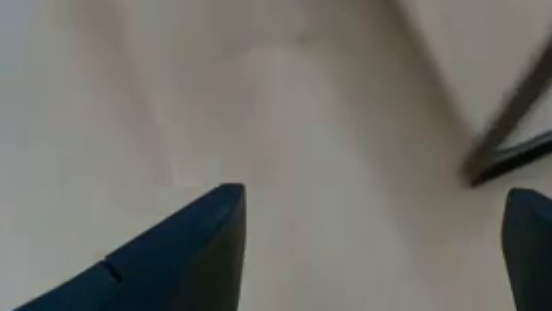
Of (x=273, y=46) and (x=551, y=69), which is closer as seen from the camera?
(x=551, y=69)

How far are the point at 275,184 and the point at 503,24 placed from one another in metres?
0.13

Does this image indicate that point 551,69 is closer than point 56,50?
Yes

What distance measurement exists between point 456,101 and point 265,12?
0.402ft

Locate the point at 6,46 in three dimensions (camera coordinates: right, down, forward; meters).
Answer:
(-0.146, -0.060, 0.353)

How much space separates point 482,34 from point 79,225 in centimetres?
21.2

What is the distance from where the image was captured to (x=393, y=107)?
326 millimetres

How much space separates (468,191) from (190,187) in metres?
0.14

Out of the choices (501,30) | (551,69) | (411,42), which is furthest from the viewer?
(411,42)

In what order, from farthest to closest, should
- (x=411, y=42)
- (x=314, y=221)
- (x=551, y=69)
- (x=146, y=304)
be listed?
1. (x=411, y=42)
2. (x=314, y=221)
3. (x=551, y=69)
4. (x=146, y=304)

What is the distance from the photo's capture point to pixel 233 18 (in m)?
0.35

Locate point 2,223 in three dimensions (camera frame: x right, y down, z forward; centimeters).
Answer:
(-13.2, 3.2, 32.2)

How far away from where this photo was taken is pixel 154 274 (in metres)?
0.07

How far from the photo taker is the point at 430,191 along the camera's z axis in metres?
0.31

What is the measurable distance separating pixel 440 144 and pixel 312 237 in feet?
0.26

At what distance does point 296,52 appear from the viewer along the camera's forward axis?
340mm

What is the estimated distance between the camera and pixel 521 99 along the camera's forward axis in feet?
0.70

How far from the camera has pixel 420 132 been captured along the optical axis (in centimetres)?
32.1

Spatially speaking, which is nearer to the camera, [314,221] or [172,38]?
[314,221]

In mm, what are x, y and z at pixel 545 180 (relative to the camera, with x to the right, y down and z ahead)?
(133, 12, 309)

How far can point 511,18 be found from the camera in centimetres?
28.8

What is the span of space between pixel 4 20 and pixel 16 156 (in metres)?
0.08

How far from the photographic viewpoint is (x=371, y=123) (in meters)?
0.33
